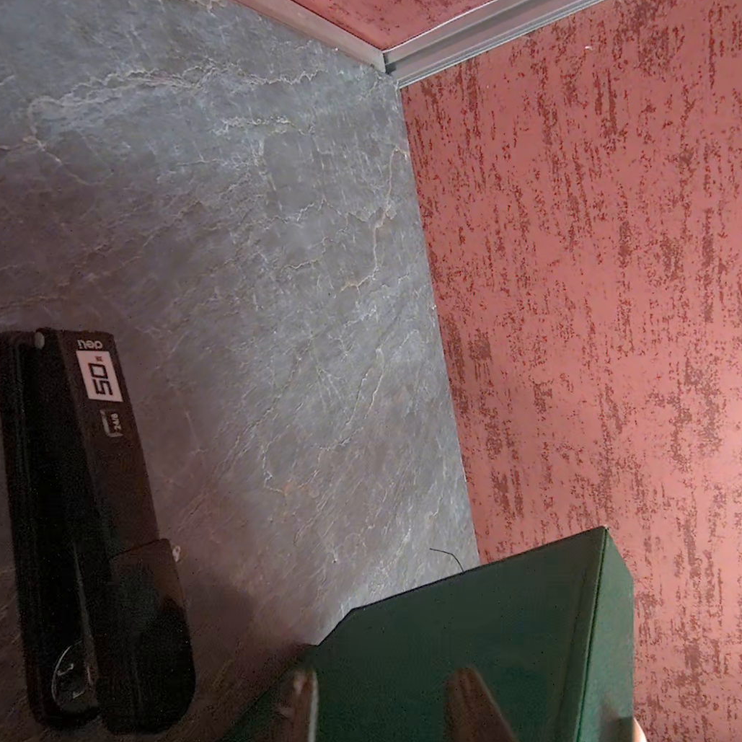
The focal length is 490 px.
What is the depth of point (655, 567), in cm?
68.8
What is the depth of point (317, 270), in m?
0.388
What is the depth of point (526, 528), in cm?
75.3
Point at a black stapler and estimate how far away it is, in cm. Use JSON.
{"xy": [97, 541], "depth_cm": 17.6}
